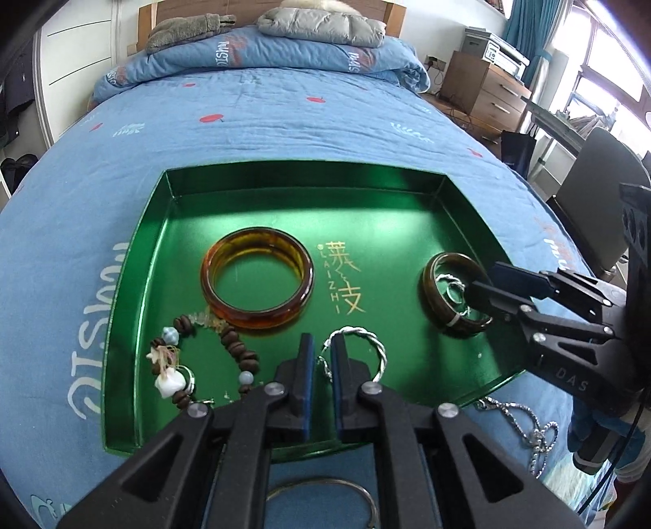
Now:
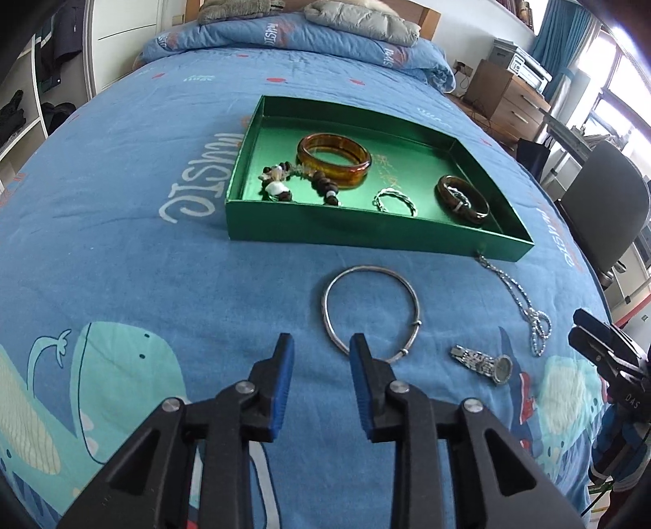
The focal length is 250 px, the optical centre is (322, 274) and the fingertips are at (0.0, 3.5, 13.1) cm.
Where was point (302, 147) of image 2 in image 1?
[204, 280]
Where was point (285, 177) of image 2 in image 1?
[175, 357]
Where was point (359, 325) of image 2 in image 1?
out of view
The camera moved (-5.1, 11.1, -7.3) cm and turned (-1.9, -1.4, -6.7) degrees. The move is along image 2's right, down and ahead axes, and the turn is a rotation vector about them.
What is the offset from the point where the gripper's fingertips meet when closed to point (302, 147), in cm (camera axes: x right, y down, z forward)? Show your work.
Match in image 1: (204, 280)
Lens distortion: too large to triangulate
Depth ≈ 21.7 cm
Right of the camera ≈ -1.9 cm
Down from the camera ≈ -12.1 cm
Offset = (right, down, depth) − fingertips = (-1.9, -12.1, 21.7) − (0.0, 3.5, 13.1) = (-1.9, -15.6, 8.6) cm
Is that point where the fingertips would close? no
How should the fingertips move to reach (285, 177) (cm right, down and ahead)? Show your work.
Match in image 1: (175, 357)
Lens distortion: too large to triangulate
Depth ≈ 19.1 cm
Right of the camera ≈ -3.0 cm
Down from the camera ≈ -7.9 cm
Offset = (right, down, depth) − fingertips = (-3.0, -7.9, 19.1) − (0.0, 3.5, 13.1) = (-3.0, -11.4, 6.0) cm
Is that point where the fingertips would close? no
